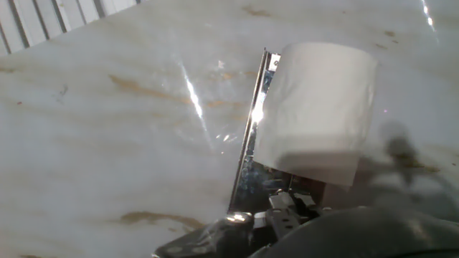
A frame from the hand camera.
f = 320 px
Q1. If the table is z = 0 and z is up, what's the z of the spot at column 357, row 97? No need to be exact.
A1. Its height is 10 centimeters.

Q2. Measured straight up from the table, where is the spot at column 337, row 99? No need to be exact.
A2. It's 11 centimeters up.

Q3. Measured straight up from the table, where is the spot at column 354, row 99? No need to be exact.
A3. Its height is 10 centimeters.

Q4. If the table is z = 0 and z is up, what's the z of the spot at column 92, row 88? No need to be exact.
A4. It's 0 centimeters up.

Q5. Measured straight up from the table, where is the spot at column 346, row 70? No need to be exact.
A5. Its height is 11 centimeters.

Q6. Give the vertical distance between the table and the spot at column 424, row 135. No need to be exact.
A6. Its height is 0 centimeters.

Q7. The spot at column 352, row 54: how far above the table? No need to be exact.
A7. Its height is 11 centimeters.

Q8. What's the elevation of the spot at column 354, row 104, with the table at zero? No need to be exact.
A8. It's 10 centimeters up.

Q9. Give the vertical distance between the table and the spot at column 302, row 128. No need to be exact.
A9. Its height is 11 centimeters.

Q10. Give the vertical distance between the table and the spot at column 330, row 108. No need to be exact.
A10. It's 11 centimeters up.

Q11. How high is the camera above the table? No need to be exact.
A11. It's 36 centimeters up.

